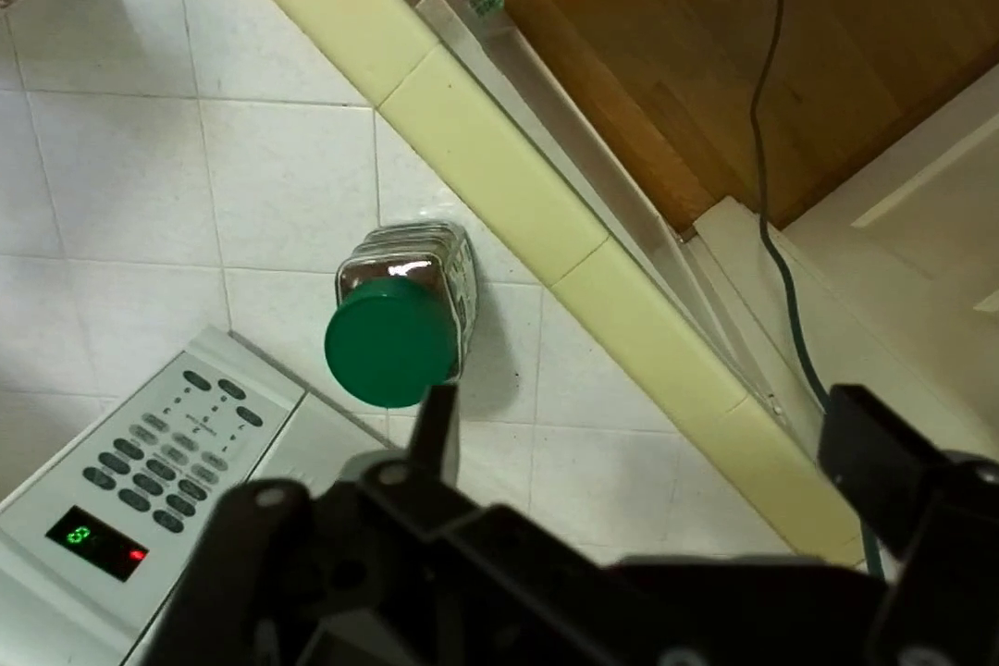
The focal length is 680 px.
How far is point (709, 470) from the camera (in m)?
0.499
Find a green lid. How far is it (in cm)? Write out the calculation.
Position in the image: (391, 331)
Endpoints: (345, 389), (438, 297)
Span in the image = √((438 − 345)² + (389 − 297)²) = 131 px
Actual span ≈ 6.9 cm
Depth = focal length × actual span / span in the image = 680 × 6.9 / 131 = 35.8 cm
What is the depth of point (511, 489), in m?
0.517
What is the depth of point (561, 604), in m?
0.079
